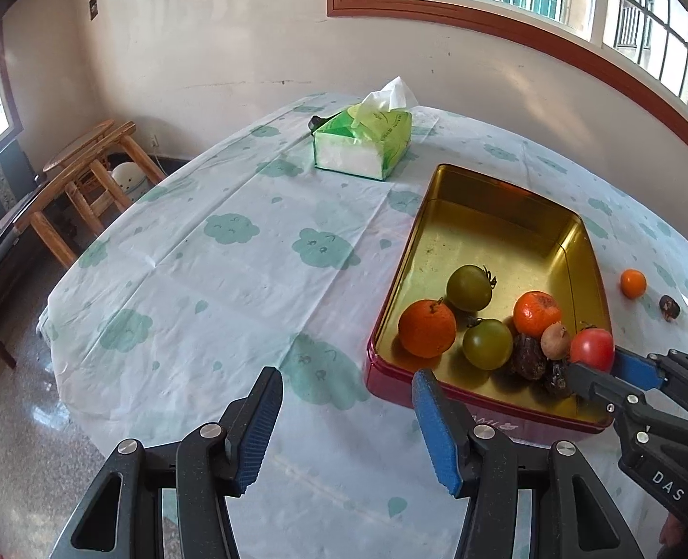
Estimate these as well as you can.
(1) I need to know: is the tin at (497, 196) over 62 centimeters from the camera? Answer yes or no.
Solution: no
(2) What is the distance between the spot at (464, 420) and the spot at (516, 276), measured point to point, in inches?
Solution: 8.6 inches
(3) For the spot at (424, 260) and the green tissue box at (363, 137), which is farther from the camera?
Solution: the green tissue box at (363, 137)
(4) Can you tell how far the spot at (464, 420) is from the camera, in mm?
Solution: 79 millimeters
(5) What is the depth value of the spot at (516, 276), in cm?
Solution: 24.9 centimeters
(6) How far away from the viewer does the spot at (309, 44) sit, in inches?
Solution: 28.6 inches
